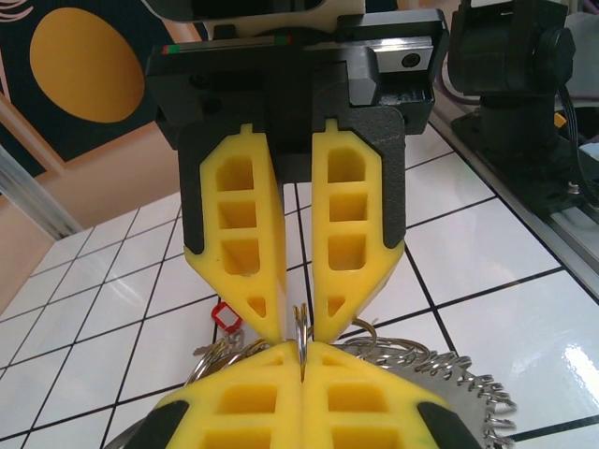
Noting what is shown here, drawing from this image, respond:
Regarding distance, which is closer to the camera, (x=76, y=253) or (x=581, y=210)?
(x=581, y=210)

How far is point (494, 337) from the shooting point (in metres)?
0.255

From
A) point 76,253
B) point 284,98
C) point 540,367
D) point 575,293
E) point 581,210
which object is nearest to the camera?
point 284,98

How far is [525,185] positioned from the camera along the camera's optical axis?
339mm

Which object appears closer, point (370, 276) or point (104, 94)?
point (370, 276)

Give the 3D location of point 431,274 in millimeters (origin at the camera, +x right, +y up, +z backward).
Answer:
(114, -41, -315)

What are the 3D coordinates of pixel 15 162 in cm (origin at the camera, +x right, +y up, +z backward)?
(-53.3, 12.1, -69.2)

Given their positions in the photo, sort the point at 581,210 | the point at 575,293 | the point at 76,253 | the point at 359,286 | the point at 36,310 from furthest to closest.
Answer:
the point at 76,253
the point at 36,310
the point at 581,210
the point at 575,293
the point at 359,286

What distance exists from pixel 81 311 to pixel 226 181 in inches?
18.69

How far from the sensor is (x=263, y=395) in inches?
2.87

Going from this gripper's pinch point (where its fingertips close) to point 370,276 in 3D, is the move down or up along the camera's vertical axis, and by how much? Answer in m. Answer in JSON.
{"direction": "up", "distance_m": 0.020}

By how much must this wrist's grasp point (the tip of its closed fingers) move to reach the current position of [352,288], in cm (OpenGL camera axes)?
(1.4, 1.7, -0.8)

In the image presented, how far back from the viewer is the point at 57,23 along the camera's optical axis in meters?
0.574

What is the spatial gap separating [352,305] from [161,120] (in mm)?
96

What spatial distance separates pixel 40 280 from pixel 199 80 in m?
0.649

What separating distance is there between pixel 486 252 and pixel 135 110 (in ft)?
2.001

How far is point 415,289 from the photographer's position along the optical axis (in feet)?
1.015

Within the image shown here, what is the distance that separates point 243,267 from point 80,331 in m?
0.436

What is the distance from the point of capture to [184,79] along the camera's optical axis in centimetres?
11.4

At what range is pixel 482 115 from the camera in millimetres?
369

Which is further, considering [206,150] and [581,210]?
[581,210]

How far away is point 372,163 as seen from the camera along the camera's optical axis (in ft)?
0.345

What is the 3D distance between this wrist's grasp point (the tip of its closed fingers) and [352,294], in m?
0.022

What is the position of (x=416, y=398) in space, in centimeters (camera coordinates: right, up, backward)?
(2.1, -3.0, -6.5)

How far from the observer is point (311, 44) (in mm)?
119

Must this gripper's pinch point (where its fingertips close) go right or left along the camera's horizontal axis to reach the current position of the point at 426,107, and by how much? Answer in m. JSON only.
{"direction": "right", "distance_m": 0.045}

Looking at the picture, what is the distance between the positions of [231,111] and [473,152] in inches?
14.78
